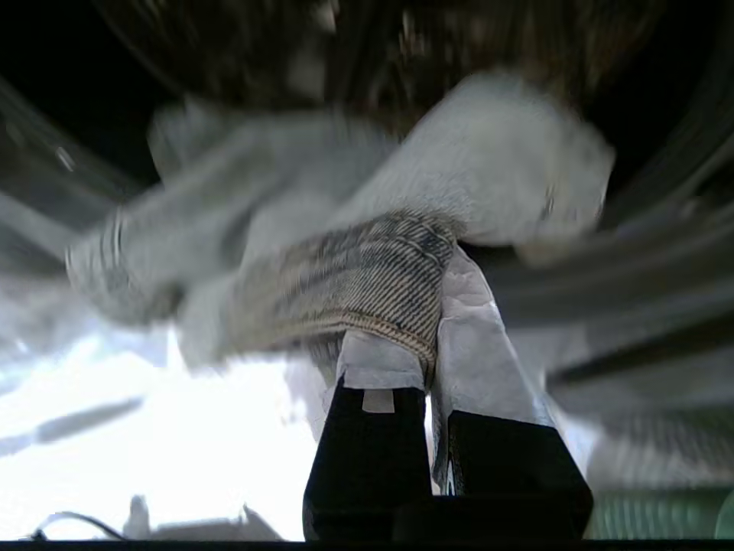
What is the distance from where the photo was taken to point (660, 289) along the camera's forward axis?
1.257 ft

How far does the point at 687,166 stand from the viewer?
288mm

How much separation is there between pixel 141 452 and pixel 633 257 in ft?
2.372

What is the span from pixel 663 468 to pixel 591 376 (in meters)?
0.278

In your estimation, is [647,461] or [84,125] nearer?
[84,125]

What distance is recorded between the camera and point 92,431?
763 millimetres

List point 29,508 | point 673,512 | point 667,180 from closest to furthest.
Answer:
point 667,180
point 673,512
point 29,508

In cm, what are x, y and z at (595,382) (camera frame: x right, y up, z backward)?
(30.1, -13.9, -64.2)

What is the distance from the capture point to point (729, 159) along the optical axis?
27.3cm

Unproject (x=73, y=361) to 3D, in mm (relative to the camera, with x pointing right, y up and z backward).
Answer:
(-468, -137, -797)

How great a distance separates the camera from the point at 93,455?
2.464 feet

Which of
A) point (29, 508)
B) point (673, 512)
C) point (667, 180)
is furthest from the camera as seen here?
point (29, 508)

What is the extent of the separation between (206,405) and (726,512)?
26.65 inches

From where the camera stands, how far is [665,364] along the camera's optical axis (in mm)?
503

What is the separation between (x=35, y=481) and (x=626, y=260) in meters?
0.838

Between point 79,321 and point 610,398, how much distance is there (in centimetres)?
81.3

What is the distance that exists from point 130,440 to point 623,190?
2.473 feet

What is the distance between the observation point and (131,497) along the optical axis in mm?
733

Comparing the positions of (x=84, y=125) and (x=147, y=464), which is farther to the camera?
(x=147, y=464)

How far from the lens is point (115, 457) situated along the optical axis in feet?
2.467

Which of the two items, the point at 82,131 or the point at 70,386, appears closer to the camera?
the point at 82,131

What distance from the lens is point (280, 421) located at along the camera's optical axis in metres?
0.780

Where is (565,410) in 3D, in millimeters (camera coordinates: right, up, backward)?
(316, -213, -778)
